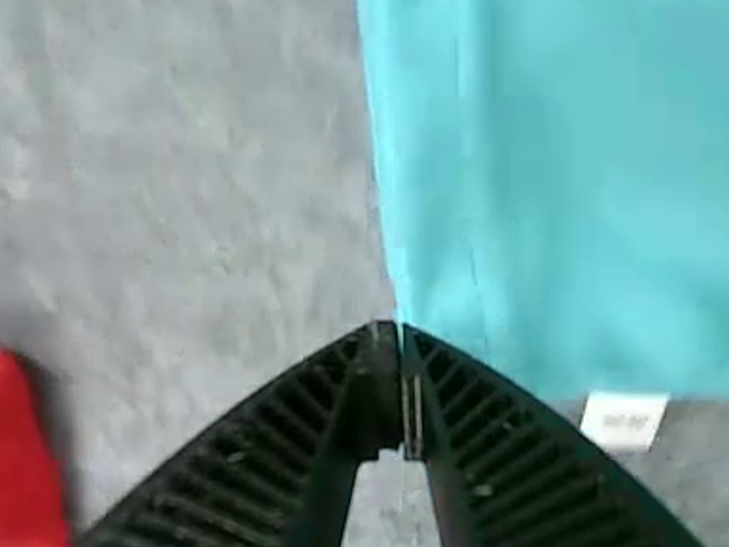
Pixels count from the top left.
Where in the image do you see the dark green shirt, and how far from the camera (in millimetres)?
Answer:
Not in view.
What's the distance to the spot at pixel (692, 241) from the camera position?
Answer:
151 mm.
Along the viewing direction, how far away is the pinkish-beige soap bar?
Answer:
No pinkish-beige soap bar visible.
